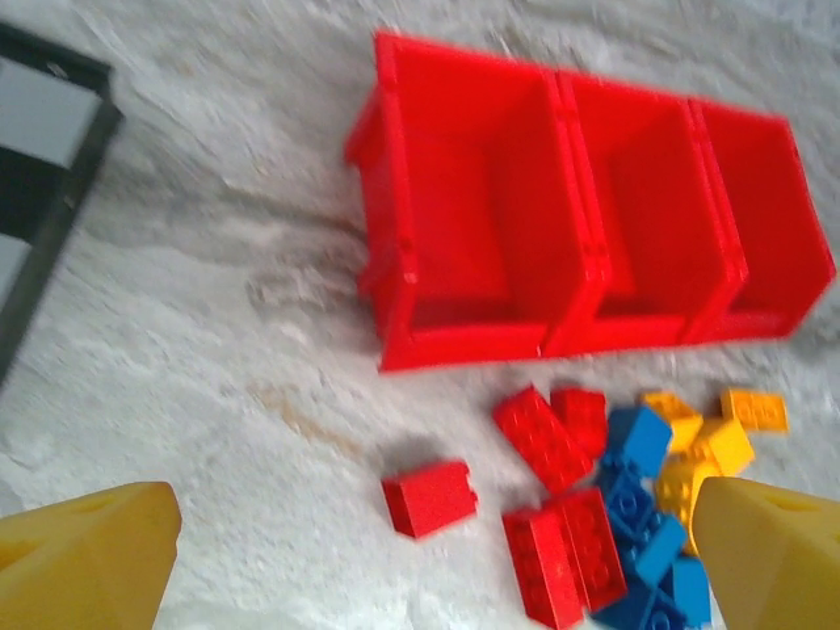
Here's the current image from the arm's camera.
The axial distance from the jaws to the blue brick located at column 628, row 502 is 7.3 inches.
From the end effector fingertips to the blue lego located at column 639, row 433 it is 11.3 inches.
Seen from the wrist camera, the yellow brick located at column 759, row 412 is offset from the fingertips by 10.3 inches right.
The left/right gap between the gripper fingers and the blue brick located at column 628, row 502 measures 5.1 inches right.
Along where the gripper points, the separation between its tips and the yellow brick located at column 759, row 412 is 10.6 inches.
